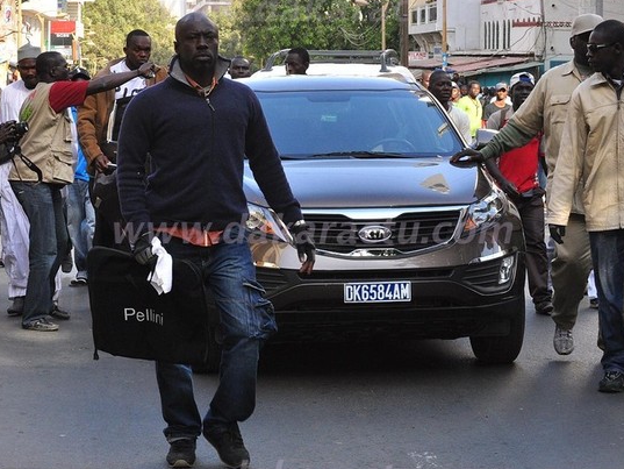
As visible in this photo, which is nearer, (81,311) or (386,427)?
(386,427)

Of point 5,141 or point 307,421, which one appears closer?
point 307,421

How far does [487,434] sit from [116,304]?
1.84 m

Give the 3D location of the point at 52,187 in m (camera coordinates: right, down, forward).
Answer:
(-1.75, -0.31, 9.94)

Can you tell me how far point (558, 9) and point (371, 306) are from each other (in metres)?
57.1

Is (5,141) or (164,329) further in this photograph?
(5,141)

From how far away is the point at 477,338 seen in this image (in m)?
8.52

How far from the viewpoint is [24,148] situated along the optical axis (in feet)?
32.3

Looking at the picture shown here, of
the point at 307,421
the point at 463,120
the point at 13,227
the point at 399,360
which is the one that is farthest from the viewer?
the point at 463,120

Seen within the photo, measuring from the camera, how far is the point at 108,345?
20.1ft

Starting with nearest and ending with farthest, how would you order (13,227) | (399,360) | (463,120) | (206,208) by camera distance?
(206,208), (399,360), (13,227), (463,120)

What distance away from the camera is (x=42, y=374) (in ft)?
27.6

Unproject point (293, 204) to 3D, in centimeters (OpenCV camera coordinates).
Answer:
(-8, -13, 631)

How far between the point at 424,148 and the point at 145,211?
3.43 meters

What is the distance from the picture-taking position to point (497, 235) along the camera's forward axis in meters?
8.10

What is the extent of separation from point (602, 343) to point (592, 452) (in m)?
2.15

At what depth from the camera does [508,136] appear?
8.65 m

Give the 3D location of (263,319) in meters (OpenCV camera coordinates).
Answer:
(-0.20, 0.35, 6.07)

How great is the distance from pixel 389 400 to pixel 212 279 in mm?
1817

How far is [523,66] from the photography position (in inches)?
2287

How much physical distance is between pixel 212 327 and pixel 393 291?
98cm

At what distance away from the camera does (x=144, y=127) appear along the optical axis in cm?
594

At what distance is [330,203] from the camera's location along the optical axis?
7.88m
